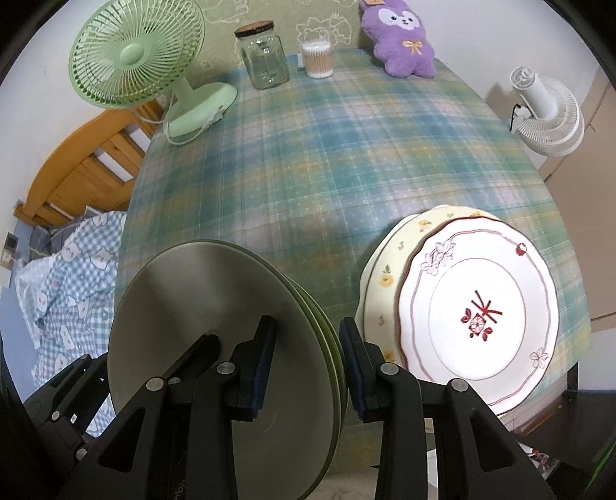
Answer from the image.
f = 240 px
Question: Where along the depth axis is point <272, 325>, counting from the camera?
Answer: 0.107 m

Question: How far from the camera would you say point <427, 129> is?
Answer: 0.280 m

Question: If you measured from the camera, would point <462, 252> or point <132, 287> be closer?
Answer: point <132, 287>

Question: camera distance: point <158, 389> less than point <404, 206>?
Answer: yep

